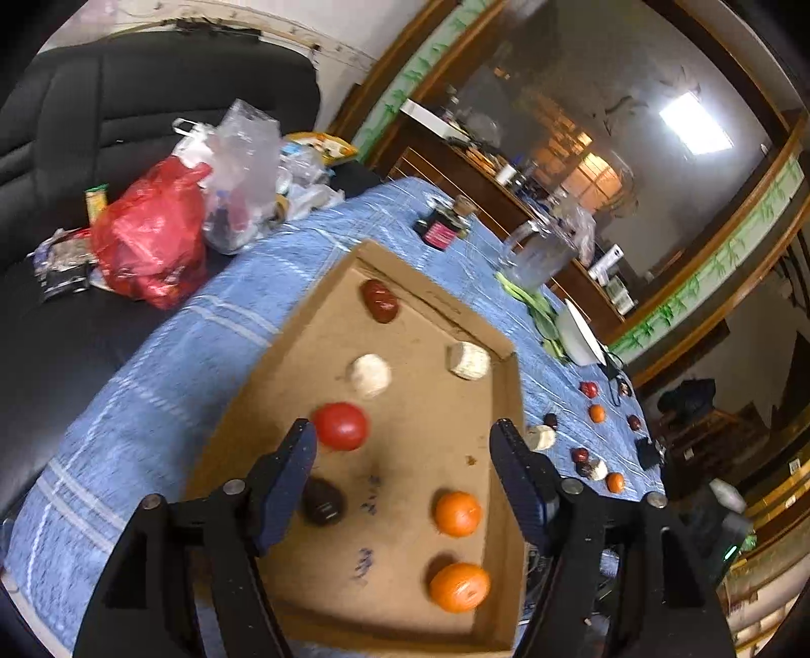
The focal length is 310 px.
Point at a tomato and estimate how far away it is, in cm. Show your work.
Pixel: (341, 423)
Edge pixels: (332, 403), (351, 450)
Size in the image = √((351 − 332)² + (450 − 403)²) = 51 px
Actual size ≈ 2.9 cm
Depth = focal length × actual size / size in the image = 310 × 2.9 / 51 = 17.6 cm
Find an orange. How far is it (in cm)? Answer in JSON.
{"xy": [456, 515], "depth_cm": 17.7}
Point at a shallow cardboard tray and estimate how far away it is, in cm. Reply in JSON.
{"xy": [350, 583], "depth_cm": 13.3}
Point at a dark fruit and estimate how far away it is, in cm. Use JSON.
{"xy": [322, 499], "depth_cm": 14.0}
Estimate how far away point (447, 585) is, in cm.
14.1
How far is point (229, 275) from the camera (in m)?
0.21
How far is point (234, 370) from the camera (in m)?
0.17
